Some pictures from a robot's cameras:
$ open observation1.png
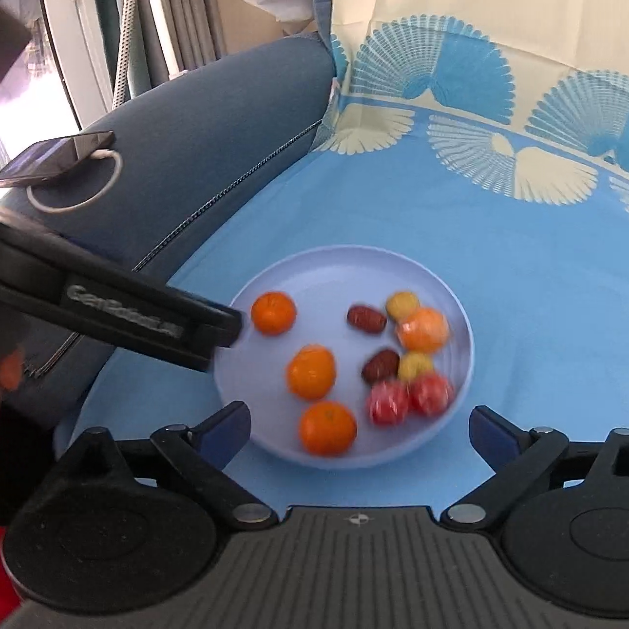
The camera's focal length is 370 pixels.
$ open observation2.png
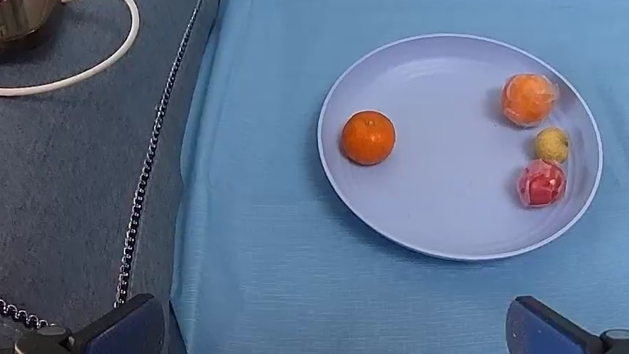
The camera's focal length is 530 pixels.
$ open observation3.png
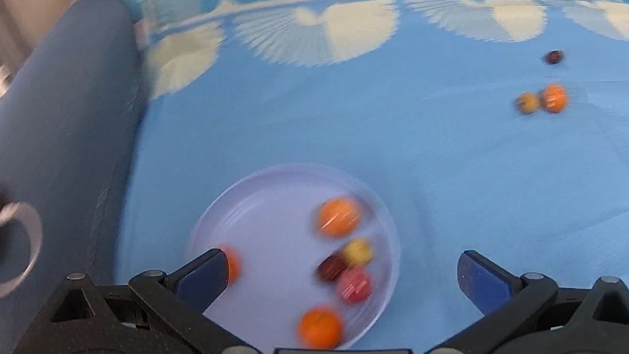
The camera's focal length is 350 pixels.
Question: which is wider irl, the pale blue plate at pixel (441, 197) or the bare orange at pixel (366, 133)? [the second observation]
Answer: The pale blue plate.

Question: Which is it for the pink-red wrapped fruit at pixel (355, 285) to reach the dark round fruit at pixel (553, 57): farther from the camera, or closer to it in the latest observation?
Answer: Farther.

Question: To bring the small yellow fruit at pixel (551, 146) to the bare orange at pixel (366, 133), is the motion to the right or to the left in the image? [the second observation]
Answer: Left.

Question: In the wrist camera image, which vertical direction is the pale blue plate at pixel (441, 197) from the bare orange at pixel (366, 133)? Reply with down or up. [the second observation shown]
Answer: Down.

